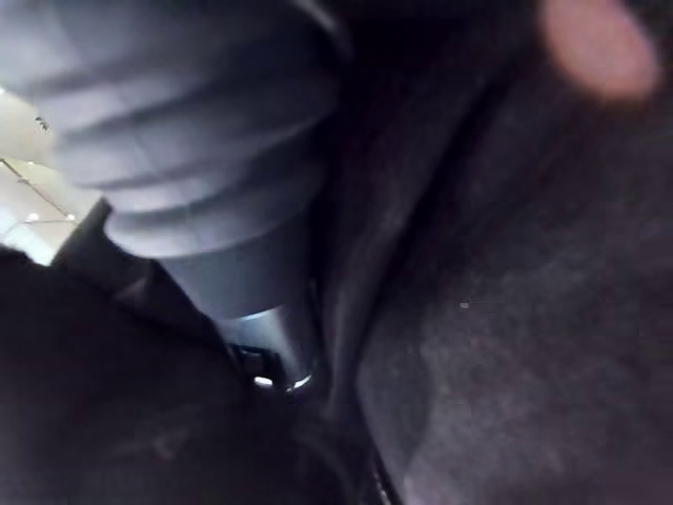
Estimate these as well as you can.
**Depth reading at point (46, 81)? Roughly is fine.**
40 millimeters

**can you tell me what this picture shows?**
it's a blurry close-up of a ribbed grey cylindrical object that narrows to a shiny metallic-looking end, with dark, fabric-like material around it.

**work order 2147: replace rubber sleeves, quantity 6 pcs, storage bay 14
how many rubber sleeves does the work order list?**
it lists 6 pcs.

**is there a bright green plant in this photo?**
no, there isn't

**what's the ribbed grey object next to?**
dark, fabric-like material

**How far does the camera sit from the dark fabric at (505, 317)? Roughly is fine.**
46 millimeters

